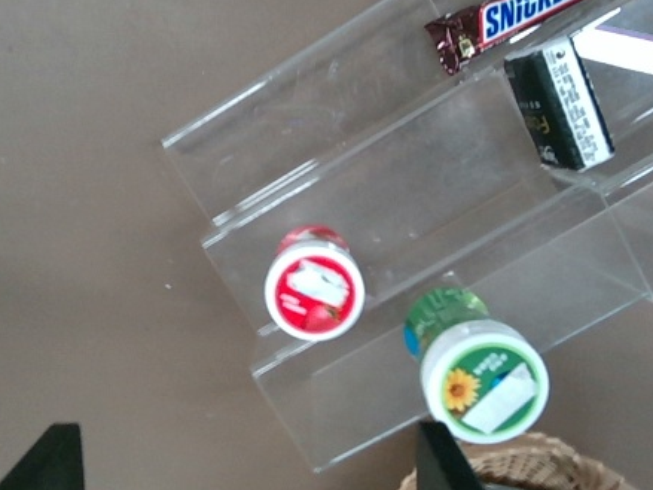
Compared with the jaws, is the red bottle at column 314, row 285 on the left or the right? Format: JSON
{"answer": "right"}
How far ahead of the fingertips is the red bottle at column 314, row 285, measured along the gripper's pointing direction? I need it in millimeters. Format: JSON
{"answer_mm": 162}
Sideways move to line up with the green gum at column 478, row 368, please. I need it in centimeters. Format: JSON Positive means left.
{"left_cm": -9.4}
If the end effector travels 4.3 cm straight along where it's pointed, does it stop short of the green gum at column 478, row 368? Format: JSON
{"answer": true}
